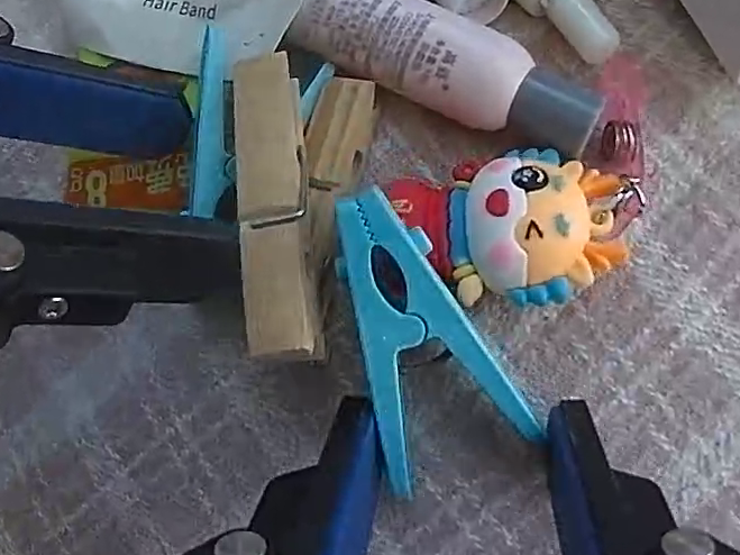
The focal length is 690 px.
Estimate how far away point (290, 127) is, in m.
0.125
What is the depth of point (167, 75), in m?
0.148
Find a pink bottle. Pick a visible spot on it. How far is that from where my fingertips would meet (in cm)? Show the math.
Where the fingertips would meet: pixel (468, 428), depth ≈ 12.9 cm
Pink bottle: pixel (382, 34), depth ≈ 13.4 cm
Forward = object depth - fingertip depth = 13.4 - 12.9 = 0.5 cm
Right of the fingertips ≈ -1.7 cm
Down from the fingertips ≈ -7.7 cm
Straight-line distance = √(forward² + right² + down²) = √(0.5² + (-1.7)² + (-7.7)²) = 7.9 cm
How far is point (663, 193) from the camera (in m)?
0.141
